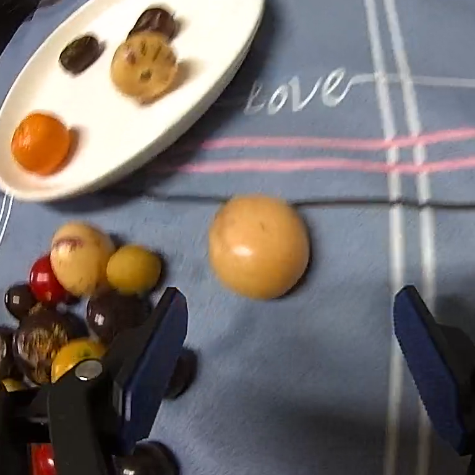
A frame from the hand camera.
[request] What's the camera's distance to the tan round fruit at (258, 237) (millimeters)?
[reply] 151 millimeters.
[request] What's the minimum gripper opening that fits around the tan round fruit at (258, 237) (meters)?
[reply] 0.042 meters.
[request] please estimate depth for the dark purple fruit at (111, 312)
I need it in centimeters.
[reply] 16.0 centimeters.
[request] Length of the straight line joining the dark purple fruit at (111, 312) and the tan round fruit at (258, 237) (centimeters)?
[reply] 8.4 centimeters.
